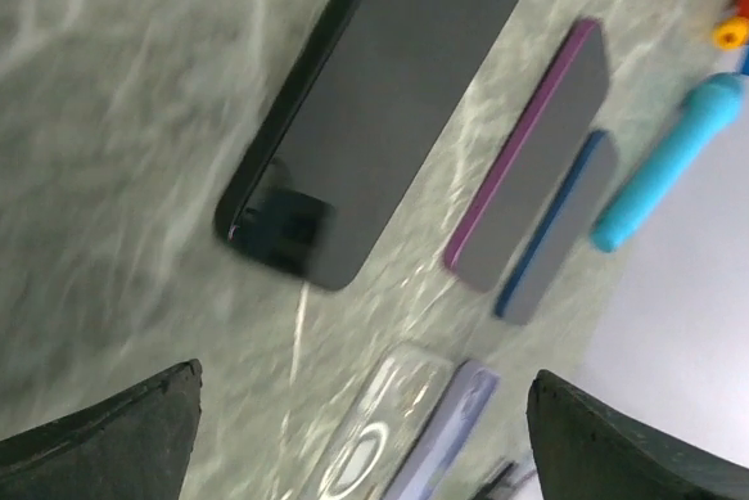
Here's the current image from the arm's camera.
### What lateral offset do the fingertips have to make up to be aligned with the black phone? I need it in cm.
Right by 0.7 centimetres.

